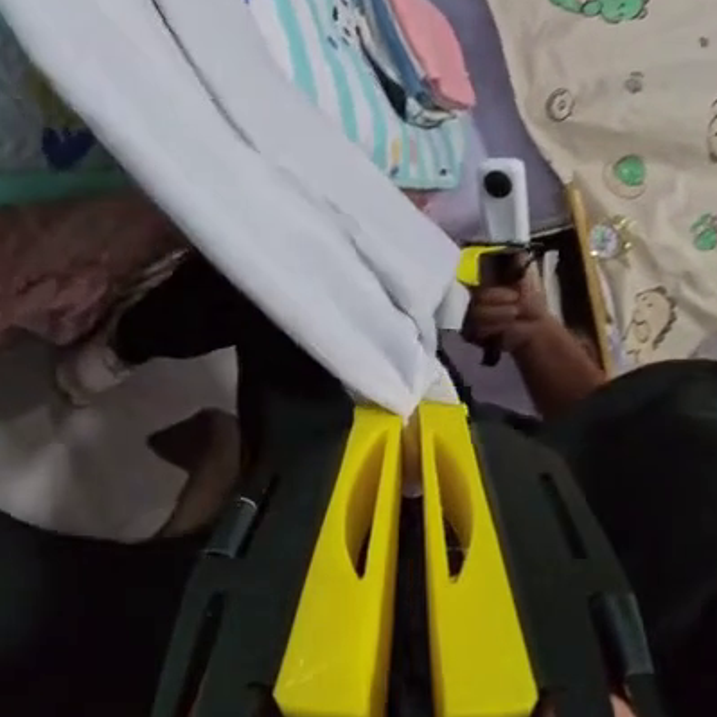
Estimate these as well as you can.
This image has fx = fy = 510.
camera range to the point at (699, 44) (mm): 960
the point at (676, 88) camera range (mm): 1022
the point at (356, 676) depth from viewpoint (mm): 62
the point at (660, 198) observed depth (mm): 1124
